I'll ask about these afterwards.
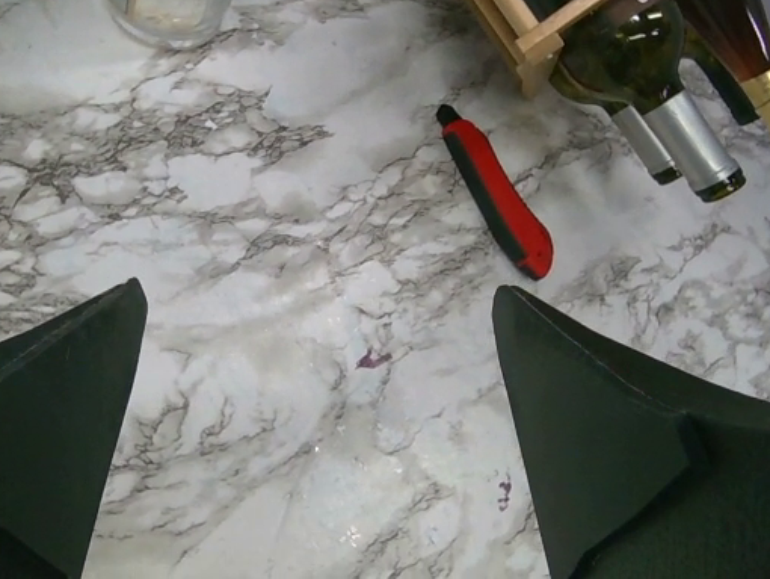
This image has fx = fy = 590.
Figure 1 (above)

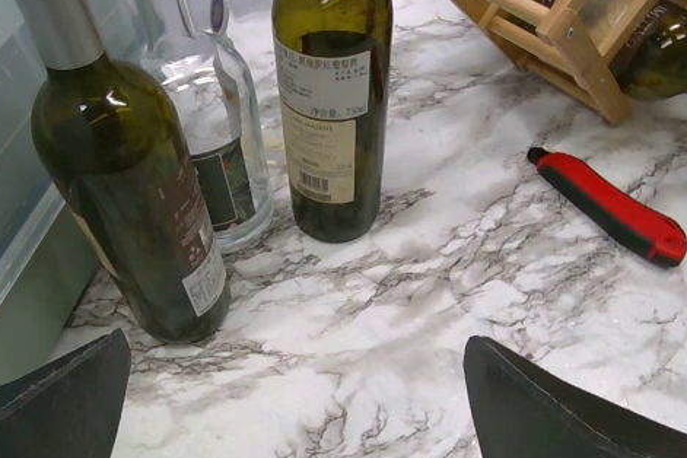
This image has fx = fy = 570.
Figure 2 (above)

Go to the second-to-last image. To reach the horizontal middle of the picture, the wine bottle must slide left.
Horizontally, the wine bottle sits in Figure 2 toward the left.
